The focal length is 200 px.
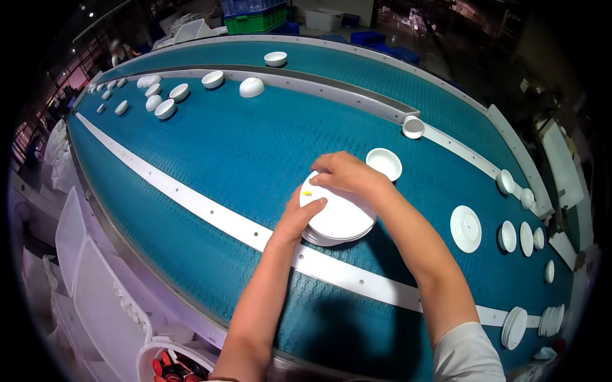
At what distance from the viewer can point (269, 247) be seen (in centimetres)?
32.2

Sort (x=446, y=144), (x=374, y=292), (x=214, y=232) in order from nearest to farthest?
(x=374, y=292) < (x=214, y=232) < (x=446, y=144)

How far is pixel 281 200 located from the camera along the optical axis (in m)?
0.49

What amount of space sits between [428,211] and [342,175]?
32.2 centimetres

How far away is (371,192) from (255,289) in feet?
0.79

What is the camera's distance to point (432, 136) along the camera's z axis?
0.58m

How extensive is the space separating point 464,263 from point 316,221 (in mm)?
465

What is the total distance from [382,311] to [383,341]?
3.03 inches

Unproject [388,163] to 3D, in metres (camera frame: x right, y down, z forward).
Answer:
(0.211, -0.092, 0.475)

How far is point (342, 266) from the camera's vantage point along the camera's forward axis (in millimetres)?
424

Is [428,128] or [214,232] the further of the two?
[428,128]

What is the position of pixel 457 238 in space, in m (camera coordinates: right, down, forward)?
(0.434, 0.113, 0.438)

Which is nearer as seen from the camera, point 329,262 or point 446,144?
point 329,262

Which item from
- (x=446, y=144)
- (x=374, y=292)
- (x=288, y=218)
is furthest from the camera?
(x=446, y=144)

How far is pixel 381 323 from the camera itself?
14.24 inches

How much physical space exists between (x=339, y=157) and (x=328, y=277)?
258mm

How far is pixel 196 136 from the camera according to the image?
0.59 meters

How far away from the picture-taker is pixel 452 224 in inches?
17.93

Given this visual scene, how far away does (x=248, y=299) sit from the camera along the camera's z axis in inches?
10.93

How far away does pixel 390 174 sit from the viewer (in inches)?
18.26

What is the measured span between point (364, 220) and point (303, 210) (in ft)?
0.37

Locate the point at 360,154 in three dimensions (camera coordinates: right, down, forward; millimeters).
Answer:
(155, -130, 552)
